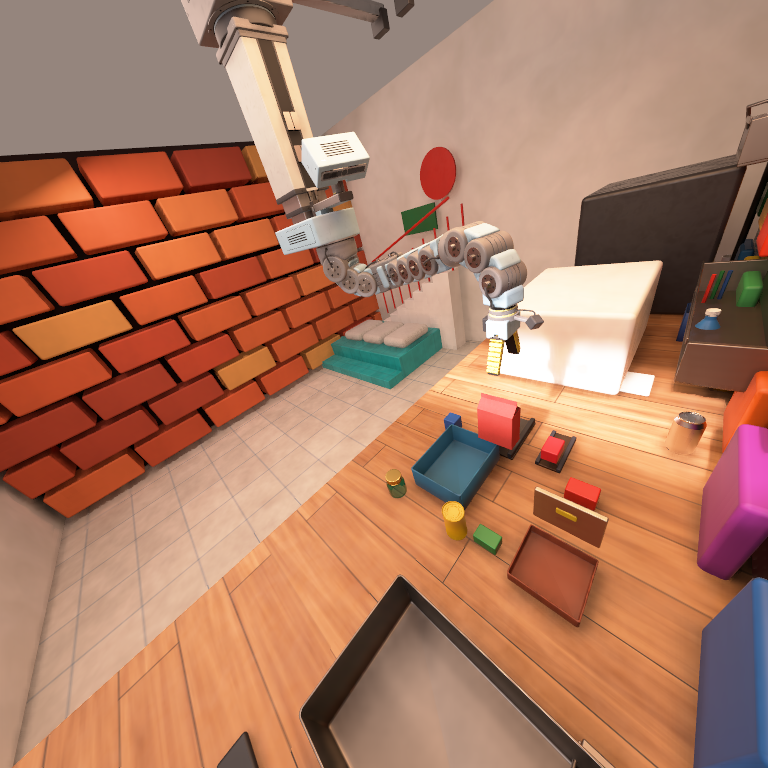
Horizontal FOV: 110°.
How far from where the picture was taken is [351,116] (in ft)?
10.57

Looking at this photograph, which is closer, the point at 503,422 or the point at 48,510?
the point at 503,422

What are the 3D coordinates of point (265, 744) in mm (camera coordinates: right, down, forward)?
(-222, 677, 505)

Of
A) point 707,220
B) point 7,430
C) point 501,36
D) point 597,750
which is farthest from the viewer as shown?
point 7,430

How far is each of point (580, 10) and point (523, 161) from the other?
78.2 centimetres

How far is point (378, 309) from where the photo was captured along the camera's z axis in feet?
15.56

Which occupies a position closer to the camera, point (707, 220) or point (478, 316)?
point (707, 220)

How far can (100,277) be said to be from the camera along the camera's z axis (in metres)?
2.38

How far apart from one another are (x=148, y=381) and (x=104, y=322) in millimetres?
632

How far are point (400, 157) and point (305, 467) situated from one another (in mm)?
3535

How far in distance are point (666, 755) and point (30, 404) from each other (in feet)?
12.77

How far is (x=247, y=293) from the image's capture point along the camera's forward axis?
10.592ft

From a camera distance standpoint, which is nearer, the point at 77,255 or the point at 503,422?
the point at 503,422

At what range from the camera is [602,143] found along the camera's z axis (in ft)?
6.58

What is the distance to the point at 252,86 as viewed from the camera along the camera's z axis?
0.82 m

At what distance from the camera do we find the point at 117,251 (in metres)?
2.64

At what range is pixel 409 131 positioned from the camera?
2872mm

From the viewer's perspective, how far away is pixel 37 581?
199.5cm

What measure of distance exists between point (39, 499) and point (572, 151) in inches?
221.76

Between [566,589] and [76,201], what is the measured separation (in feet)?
12.67

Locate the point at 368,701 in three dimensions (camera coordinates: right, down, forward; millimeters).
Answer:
(-30, 607, 514)

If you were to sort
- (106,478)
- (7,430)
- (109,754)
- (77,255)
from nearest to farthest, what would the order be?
(109,754) < (7,430) < (77,255) < (106,478)

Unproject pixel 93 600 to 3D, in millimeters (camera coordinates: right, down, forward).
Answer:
(-2037, 1518, 1887)
